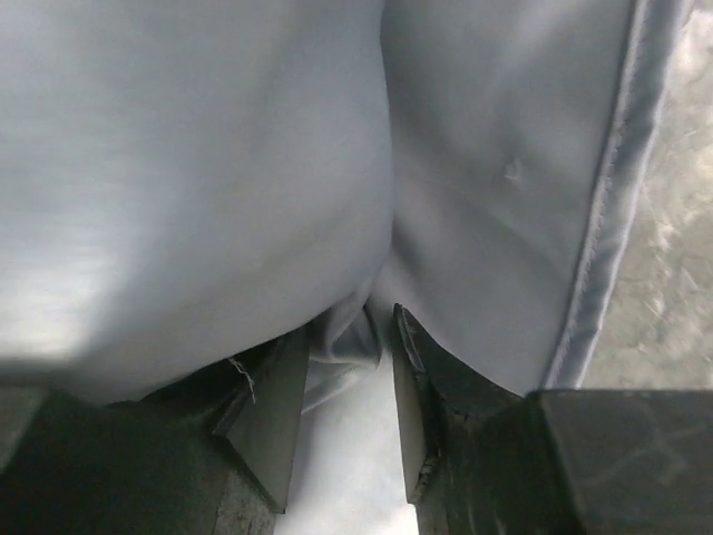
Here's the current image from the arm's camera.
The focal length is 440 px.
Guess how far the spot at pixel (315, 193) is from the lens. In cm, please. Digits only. 9.9
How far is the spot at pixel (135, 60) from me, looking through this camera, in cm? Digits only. 6.4
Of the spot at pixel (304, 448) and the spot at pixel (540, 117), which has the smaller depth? spot at pixel (540, 117)
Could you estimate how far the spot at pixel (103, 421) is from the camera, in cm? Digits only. 4.1
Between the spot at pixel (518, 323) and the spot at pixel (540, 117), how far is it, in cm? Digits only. 6.2
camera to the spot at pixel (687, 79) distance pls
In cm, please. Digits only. 11.0
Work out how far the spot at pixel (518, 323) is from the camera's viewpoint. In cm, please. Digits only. 13.7
